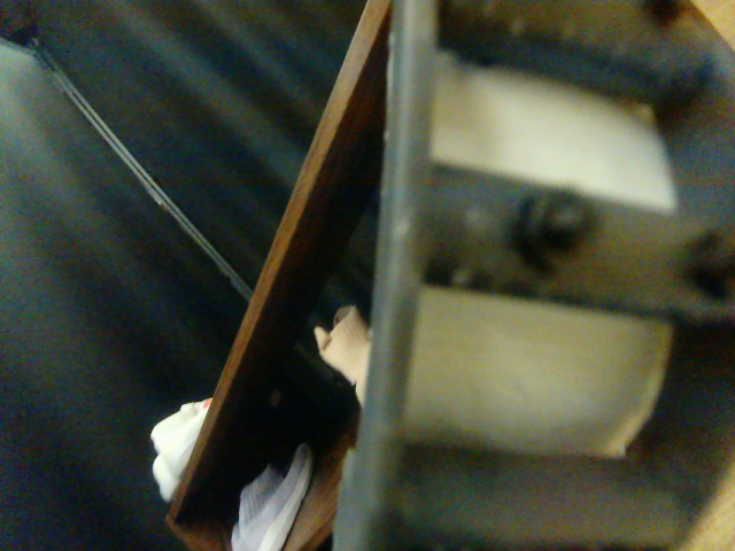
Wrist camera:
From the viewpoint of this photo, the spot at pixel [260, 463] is 37.9 cm away.
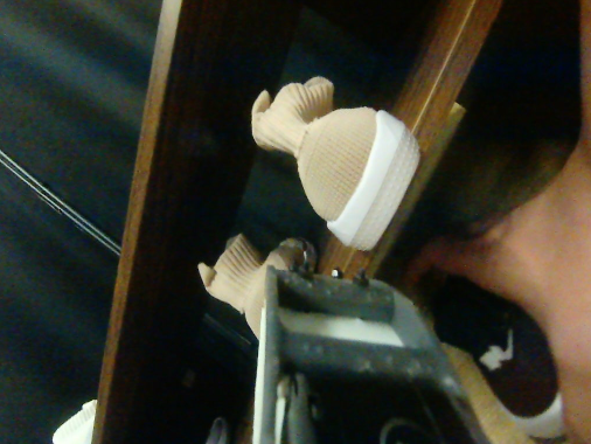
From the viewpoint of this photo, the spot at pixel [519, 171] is 26.6 cm away.
